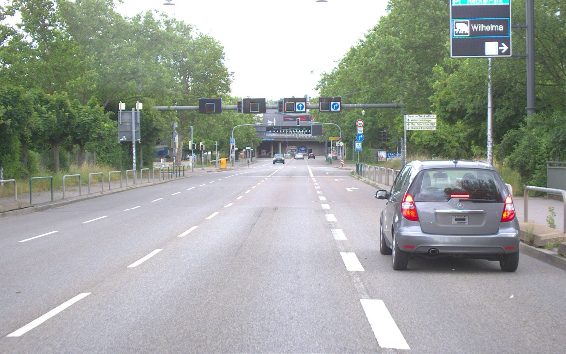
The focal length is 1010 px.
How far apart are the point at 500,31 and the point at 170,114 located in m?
42.1

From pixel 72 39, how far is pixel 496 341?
7023cm

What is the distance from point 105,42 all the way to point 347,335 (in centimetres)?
6270

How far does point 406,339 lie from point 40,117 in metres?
35.7

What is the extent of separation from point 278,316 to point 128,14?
60.0m

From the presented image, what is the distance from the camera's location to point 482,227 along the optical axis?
43.4 feet

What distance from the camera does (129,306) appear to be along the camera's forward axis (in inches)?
422

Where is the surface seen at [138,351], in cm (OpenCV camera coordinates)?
(-115, 143, 816)

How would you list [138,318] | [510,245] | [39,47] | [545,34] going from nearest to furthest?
1. [138,318]
2. [510,245]
3. [545,34]
4. [39,47]

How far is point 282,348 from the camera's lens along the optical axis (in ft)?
27.6

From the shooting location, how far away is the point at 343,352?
26.7ft

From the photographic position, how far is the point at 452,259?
519 inches

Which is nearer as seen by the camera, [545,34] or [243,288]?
[243,288]

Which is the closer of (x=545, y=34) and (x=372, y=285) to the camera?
(x=372, y=285)

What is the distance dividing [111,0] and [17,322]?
57.9 meters

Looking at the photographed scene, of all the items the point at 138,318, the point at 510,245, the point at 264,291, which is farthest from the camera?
the point at 510,245

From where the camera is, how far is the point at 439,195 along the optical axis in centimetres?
1348

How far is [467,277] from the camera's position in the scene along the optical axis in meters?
13.7

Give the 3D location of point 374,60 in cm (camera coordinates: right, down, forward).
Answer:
(686, -827, 7436)

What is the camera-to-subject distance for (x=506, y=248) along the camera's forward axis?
42.9 feet

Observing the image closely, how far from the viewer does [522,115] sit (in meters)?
46.7

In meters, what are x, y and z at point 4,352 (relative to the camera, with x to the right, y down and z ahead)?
(-2.20, 1.41, 8.02)

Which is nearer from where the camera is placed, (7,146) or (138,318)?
(138,318)
